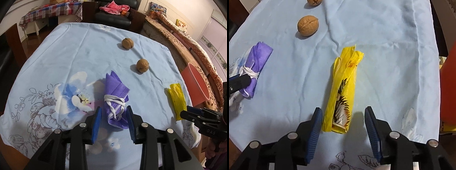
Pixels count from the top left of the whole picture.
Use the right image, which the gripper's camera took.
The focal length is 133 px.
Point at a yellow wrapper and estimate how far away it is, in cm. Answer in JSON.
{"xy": [343, 90], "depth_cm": 13.1}
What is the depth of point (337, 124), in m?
0.12
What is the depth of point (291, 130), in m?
0.14
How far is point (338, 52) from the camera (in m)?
0.18
